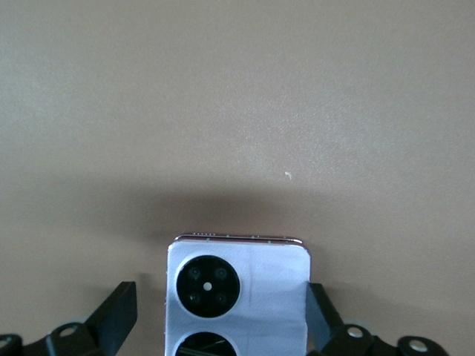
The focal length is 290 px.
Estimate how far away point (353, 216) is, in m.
0.157
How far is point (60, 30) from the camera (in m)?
0.160
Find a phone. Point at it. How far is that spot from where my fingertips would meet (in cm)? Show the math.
Where the fingertips would meet: at (221, 289), depth ≈ 16.4 cm
Phone: at (236, 288), depth ≈ 14.3 cm
Ahead = object depth − fingertip depth = 14.3 − 16.4 = -2.1 cm
Right of the fingertips ≈ 0.9 cm
Down from the fingertips ≈ -0.8 cm
Total distance = √(ahead² + right² + down²) = √((-2.1)² + 0.9² + (-0.8)²) = 2.4 cm
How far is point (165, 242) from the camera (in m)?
0.162
